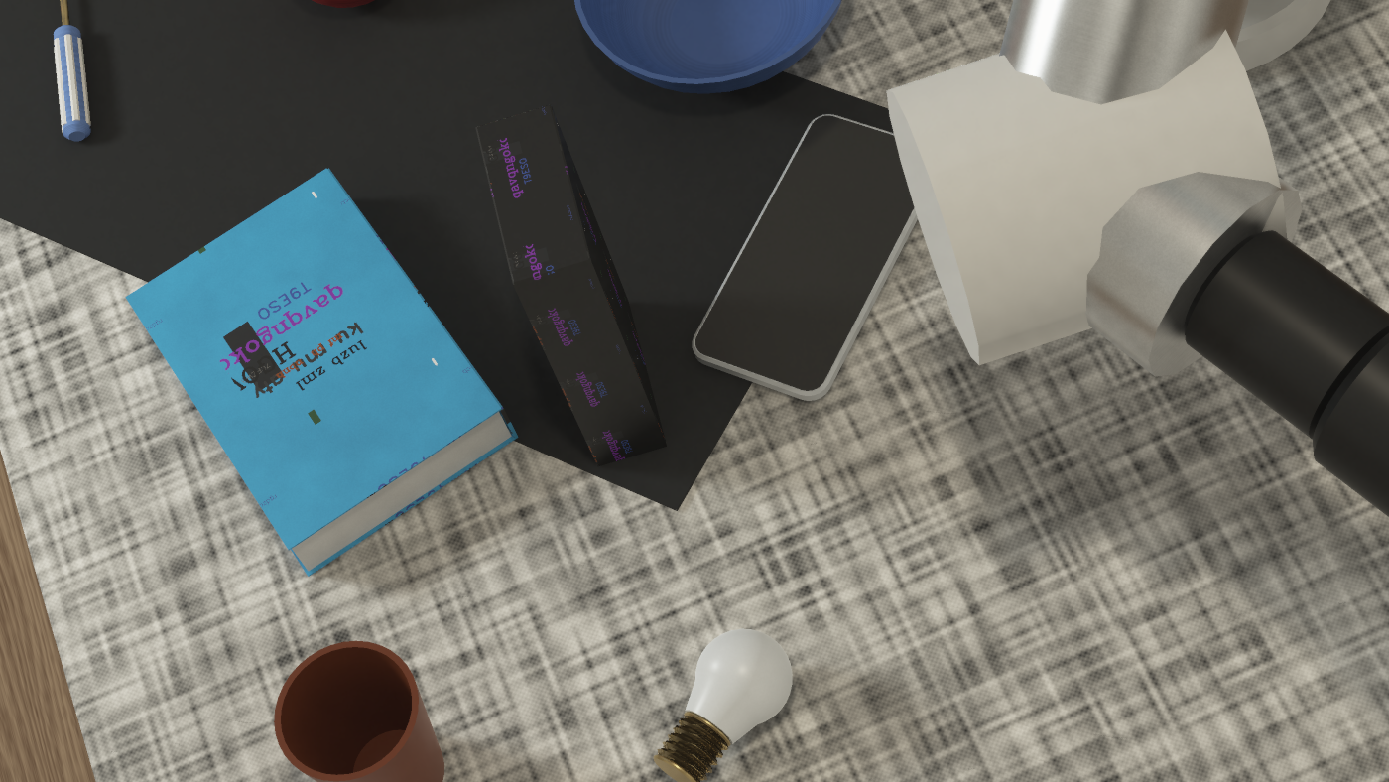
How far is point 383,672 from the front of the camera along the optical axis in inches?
45.71

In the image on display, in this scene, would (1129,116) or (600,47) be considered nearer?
(1129,116)

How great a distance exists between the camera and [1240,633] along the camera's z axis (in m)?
1.162

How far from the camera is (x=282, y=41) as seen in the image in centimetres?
141.8

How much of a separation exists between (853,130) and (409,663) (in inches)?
13.73

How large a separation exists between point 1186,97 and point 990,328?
108 millimetres

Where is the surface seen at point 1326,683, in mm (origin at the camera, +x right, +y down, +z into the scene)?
(279, 129, 1144)

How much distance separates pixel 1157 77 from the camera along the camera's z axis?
92.9 centimetres

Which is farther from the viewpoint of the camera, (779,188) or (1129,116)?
(779,188)

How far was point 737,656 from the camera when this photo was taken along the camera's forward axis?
1.152 metres

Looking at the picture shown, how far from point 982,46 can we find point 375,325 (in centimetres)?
34.3

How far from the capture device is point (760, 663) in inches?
45.35

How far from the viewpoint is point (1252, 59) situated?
1.290 meters

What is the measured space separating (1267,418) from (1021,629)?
0.155 meters

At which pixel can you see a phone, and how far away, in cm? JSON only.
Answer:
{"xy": [812, 262], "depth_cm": 128.1}

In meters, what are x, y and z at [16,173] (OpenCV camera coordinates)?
(-0.367, -0.118, 1.407)

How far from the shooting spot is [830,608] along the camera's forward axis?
1203 mm

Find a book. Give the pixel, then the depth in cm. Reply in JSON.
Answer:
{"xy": [320, 370], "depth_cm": 127.5}

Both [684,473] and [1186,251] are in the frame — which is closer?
[1186,251]
